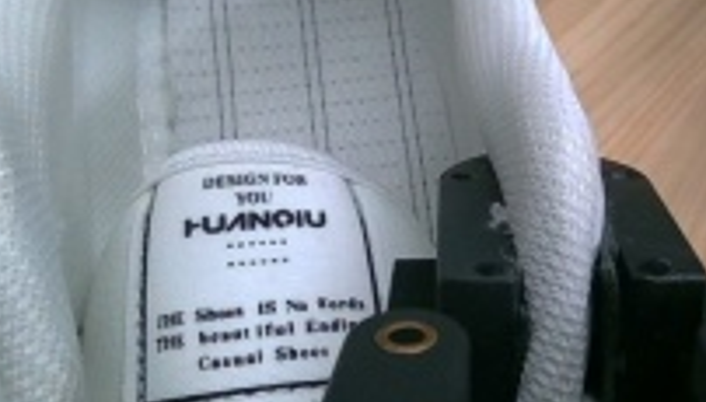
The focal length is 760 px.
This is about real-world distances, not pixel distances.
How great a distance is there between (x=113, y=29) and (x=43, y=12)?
2.03 inches

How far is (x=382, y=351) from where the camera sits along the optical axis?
0.074 meters

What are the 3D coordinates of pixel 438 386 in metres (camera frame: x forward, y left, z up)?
(0.068, -0.008, -0.017)

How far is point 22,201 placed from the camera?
0.098 metres

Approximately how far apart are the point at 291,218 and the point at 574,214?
0.052 meters

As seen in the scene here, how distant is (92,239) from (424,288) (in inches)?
2.44

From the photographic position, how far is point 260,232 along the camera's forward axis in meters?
0.119

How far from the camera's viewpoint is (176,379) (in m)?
0.100

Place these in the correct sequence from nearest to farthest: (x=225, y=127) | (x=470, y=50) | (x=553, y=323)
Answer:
(x=553, y=323) < (x=470, y=50) < (x=225, y=127)

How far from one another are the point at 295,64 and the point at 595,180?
95mm

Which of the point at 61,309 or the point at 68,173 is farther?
the point at 68,173

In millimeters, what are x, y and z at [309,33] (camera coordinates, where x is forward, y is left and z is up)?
(170, 9, 37)

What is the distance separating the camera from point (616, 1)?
308 millimetres

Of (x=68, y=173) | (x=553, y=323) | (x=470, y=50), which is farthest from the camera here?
(x=68, y=173)

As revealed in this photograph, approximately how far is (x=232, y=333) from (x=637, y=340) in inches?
2.05

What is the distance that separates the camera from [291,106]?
0.546 ft

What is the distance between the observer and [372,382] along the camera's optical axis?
6.9cm

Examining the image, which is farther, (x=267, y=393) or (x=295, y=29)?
(x=295, y=29)

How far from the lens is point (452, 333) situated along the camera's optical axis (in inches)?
2.97

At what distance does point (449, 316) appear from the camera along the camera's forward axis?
0.082 meters

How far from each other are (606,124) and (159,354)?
0.223 metres

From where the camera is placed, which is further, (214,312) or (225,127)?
(225,127)

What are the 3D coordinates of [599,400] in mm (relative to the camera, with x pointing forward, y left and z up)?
(82, -28, -22)
